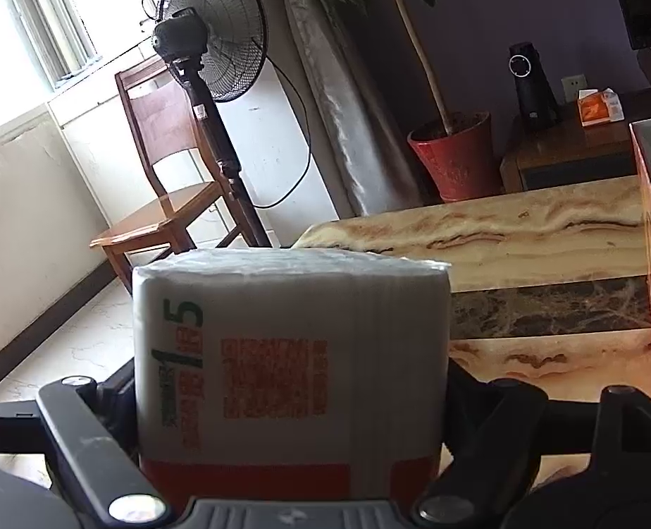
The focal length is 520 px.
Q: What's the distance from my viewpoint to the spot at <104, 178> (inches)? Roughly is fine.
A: 98
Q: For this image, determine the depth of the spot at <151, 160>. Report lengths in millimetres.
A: 2041
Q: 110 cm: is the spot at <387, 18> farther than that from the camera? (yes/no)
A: yes
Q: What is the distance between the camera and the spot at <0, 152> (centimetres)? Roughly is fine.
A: 226
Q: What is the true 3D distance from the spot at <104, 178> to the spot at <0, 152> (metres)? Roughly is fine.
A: 0.59
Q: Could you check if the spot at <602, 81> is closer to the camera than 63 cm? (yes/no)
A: no
